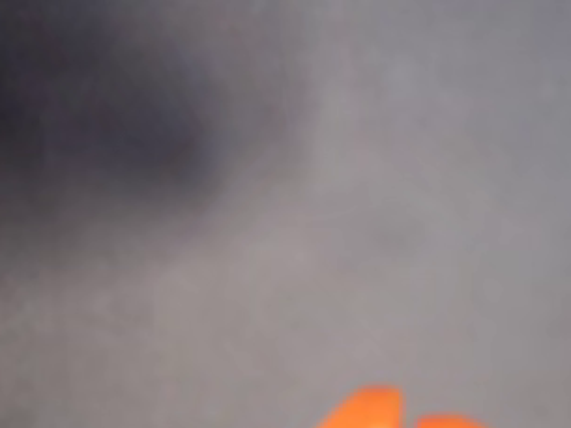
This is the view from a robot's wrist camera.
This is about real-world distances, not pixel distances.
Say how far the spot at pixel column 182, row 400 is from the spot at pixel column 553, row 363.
Around 18.1 centimetres, point to point.
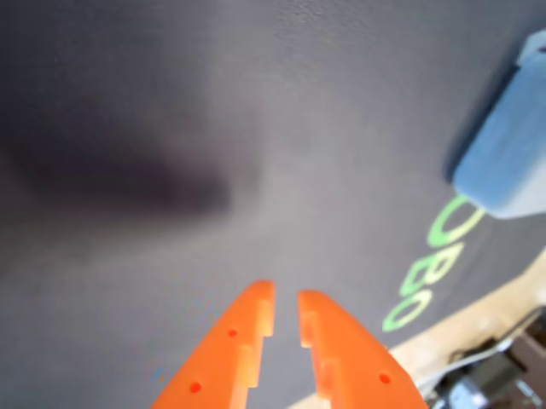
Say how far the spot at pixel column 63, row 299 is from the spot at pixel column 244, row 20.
Around 17.2 centimetres, point to point.
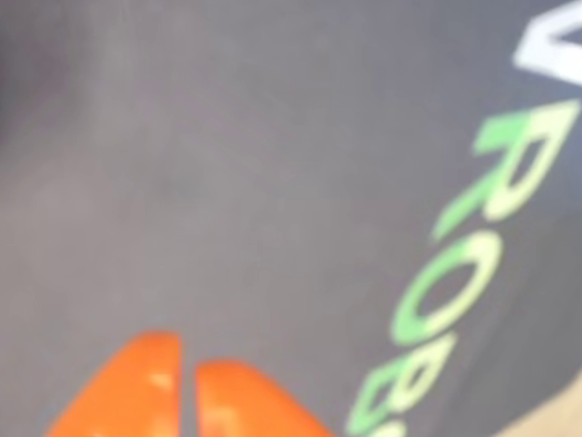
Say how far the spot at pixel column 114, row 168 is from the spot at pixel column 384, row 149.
Around 13.0 centimetres, point to point.
